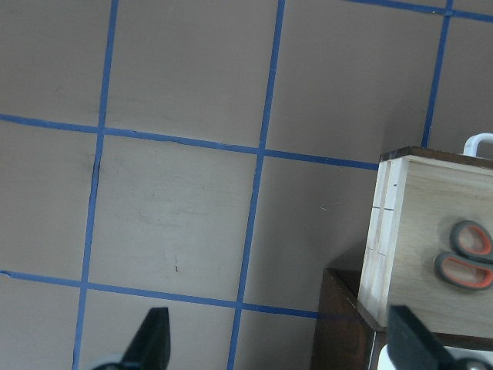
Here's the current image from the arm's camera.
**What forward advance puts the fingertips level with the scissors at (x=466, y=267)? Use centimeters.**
About 25.4 centimeters.

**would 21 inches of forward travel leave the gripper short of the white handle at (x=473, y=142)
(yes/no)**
no

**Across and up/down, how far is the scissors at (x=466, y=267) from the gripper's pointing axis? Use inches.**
The sideways and vertical offset from the gripper's axis to the scissors at (x=466, y=267) is 9.7 inches right and 2.6 inches down.

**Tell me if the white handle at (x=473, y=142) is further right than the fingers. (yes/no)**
yes

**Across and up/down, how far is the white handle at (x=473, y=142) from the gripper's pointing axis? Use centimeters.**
The gripper should go 23.4 centimeters right and 8.1 centimeters up.

